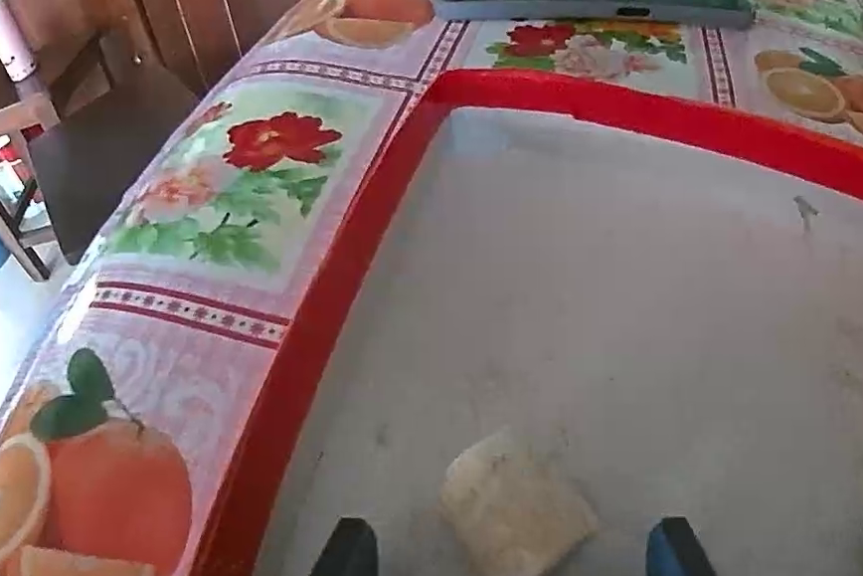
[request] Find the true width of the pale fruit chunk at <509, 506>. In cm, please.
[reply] 2.8 centimetres
